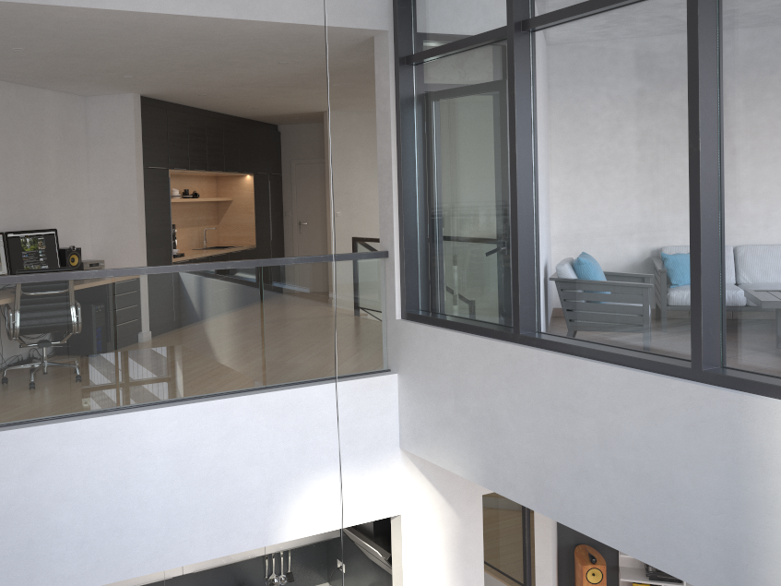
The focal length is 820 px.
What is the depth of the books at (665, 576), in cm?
844.3
